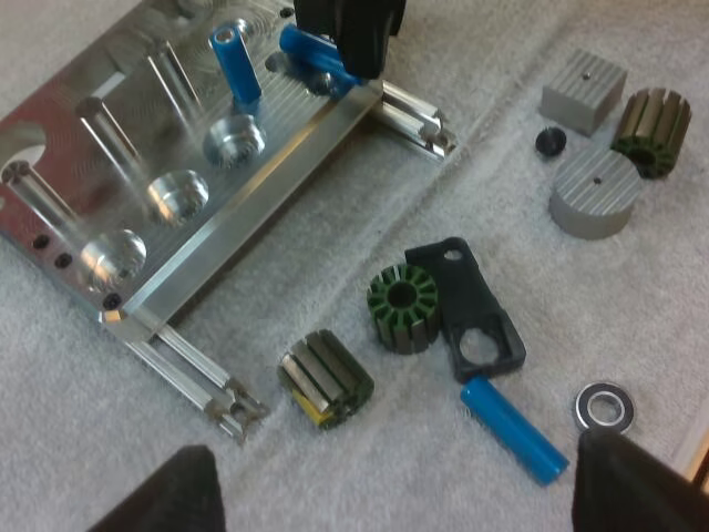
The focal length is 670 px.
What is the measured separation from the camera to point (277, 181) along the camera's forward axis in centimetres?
42.5

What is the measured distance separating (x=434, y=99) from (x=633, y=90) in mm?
137

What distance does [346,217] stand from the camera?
1.491 ft

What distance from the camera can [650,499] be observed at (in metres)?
0.08

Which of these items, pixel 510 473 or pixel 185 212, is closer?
pixel 510 473

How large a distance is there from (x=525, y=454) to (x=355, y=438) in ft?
0.31

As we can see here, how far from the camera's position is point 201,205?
408mm

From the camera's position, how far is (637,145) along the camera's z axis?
41.6 centimetres

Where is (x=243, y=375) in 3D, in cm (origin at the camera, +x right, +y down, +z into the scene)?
(-7.6, 5.9, 41.1)

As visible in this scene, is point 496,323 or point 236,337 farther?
point 236,337

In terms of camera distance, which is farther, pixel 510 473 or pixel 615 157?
pixel 615 157

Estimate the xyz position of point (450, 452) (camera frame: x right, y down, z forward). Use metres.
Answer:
(0.045, 0.096, 0.373)

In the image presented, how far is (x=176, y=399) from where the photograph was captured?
16.13 inches

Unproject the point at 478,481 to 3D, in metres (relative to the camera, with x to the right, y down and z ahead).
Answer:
(0.059, 0.109, 0.364)

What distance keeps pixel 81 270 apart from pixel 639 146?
342 millimetres

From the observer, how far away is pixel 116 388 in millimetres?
419

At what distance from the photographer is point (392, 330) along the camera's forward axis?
14.77 inches

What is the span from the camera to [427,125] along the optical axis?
1.508ft

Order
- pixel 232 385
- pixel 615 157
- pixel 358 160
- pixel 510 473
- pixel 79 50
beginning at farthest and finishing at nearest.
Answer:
pixel 79 50, pixel 358 160, pixel 615 157, pixel 232 385, pixel 510 473

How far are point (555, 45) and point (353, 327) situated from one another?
26.3cm

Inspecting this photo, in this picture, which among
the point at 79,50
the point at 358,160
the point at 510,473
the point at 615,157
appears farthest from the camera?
the point at 79,50

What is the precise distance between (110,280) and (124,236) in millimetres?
28

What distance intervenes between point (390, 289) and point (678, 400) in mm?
168
